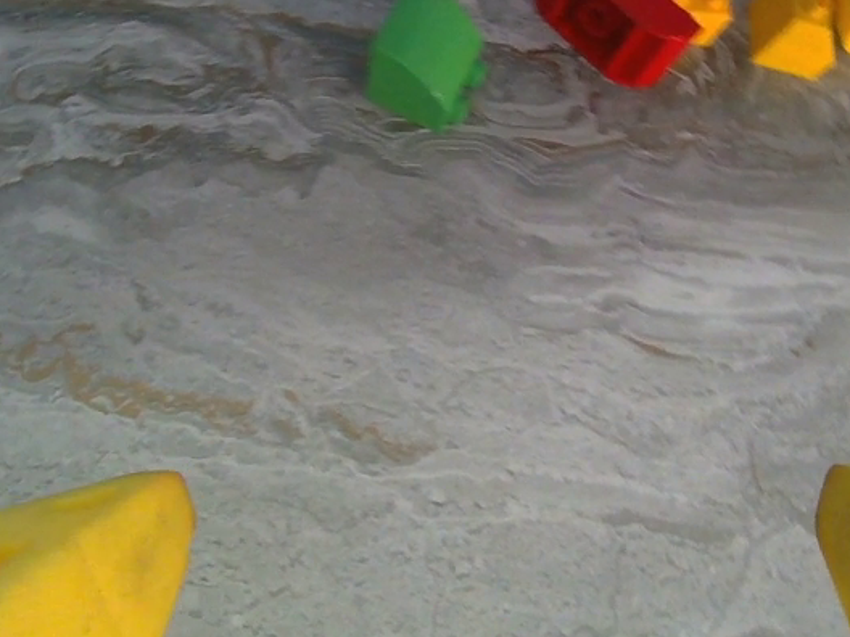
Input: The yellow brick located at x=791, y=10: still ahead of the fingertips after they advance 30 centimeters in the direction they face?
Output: no
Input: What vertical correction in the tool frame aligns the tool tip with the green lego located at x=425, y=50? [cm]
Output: up 4.8 centimeters
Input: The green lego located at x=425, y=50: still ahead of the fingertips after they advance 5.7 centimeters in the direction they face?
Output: yes
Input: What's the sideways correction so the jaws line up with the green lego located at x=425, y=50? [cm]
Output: left 2.4 centimeters
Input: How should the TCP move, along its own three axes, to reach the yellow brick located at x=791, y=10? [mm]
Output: right 113 millimeters / up 57 millimeters / forward 197 millimeters
